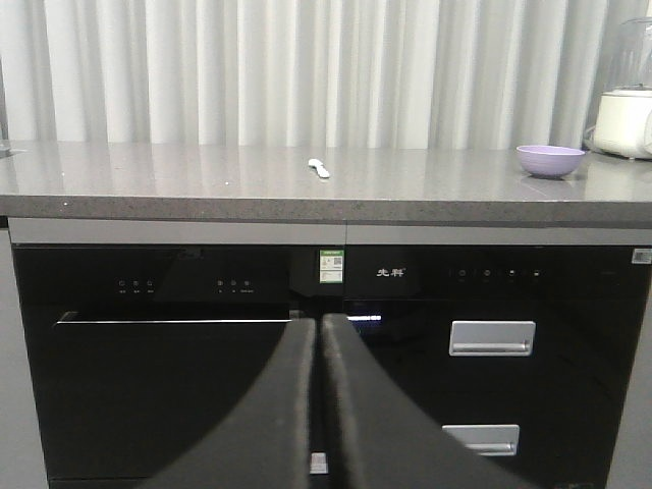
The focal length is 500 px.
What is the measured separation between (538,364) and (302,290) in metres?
0.49

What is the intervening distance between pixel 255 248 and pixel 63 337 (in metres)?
0.39

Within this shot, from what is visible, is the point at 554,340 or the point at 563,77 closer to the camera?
the point at 554,340

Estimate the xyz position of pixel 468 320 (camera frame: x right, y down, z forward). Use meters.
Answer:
(0.296, 0.184, 0.978)

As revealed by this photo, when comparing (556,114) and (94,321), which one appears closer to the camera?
(94,321)

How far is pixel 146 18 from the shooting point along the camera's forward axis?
54.32 inches

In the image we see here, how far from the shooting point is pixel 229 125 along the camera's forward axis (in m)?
1.51

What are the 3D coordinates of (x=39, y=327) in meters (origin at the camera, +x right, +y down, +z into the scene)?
(-0.496, 0.185, 0.924)

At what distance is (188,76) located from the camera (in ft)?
4.85

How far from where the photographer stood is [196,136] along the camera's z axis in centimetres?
150.8

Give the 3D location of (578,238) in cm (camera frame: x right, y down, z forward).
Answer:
(48.4, 2.6, 93.6)

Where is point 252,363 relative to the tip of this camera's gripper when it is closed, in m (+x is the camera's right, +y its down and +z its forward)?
(-0.118, 0.236, 0.855)

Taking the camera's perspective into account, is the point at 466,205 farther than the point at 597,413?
No

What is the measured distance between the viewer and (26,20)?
1.39 m

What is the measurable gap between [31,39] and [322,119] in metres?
0.84

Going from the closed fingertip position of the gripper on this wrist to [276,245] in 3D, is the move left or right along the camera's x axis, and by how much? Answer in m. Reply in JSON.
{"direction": "left", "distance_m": 0.067}

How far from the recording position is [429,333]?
0.98 meters

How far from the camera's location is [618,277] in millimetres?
964

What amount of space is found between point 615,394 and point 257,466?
1.20m

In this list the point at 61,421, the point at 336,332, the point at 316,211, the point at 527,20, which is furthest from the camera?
the point at 527,20

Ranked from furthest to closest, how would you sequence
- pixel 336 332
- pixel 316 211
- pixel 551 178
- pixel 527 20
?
pixel 527 20 > pixel 551 178 > pixel 316 211 > pixel 336 332

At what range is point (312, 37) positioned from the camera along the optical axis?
4.687 feet

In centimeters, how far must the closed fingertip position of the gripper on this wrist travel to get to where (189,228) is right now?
80.4

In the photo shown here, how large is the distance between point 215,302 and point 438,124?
91.5 centimetres

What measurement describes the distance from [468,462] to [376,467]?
0.01 metres

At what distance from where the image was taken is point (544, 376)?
1021 millimetres

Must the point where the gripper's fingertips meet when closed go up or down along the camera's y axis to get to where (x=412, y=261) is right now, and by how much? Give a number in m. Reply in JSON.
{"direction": "down", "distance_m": 0.038}
